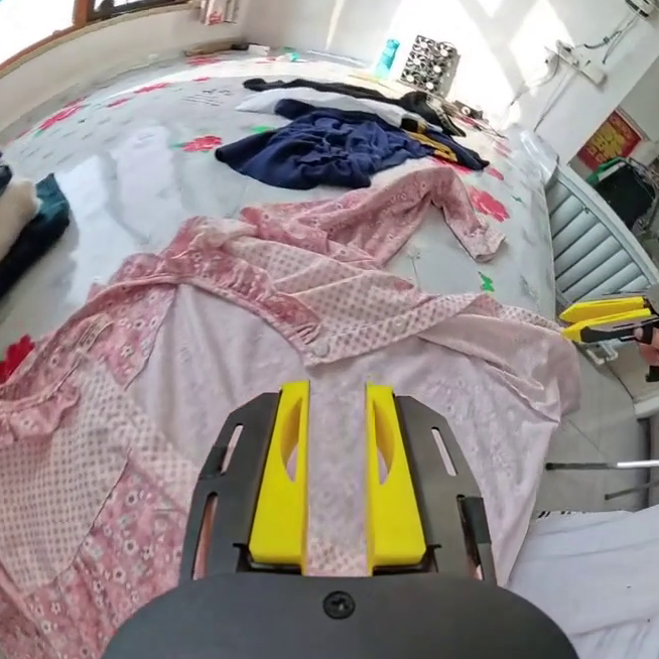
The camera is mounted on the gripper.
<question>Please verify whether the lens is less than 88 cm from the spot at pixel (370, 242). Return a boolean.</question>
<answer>True</answer>
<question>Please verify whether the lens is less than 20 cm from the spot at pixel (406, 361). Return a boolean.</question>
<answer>False</answer>
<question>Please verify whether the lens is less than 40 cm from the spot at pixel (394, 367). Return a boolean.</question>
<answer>True</answer>
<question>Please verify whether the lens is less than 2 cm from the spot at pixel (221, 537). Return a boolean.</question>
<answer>False</answer>
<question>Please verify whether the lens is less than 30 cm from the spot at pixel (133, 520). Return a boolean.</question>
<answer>True</answer>
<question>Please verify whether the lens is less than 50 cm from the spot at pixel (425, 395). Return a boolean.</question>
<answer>True</answer>
